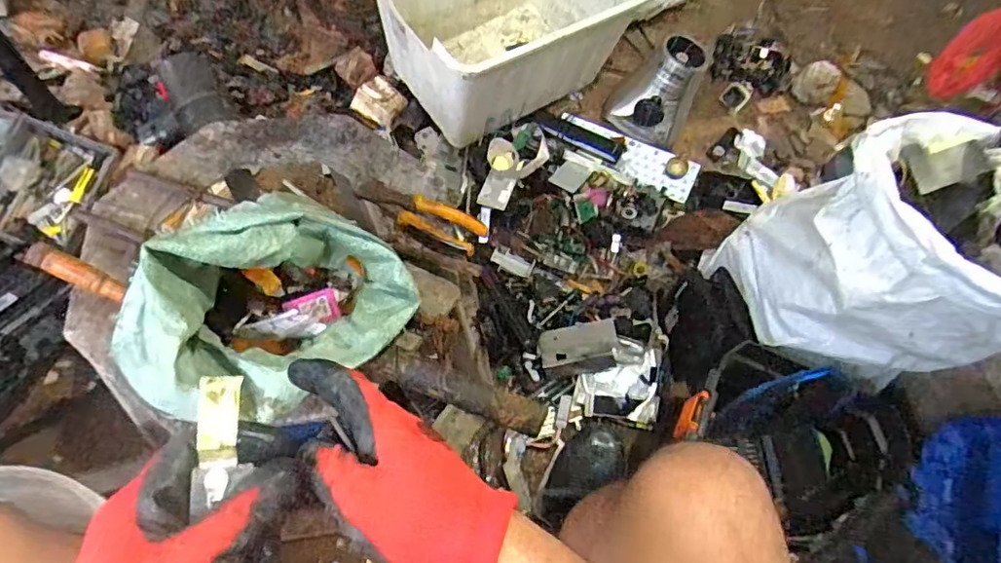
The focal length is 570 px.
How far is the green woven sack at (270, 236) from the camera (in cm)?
49.2
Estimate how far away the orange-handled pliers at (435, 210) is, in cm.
65.1
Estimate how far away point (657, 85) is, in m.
1.077
